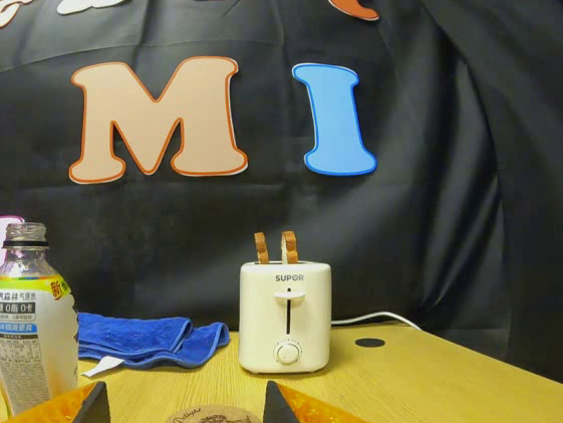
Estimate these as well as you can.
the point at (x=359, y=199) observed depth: 674 millimeters
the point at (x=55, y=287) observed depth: 153 millimeters
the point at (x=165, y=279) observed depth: 613 millimeters
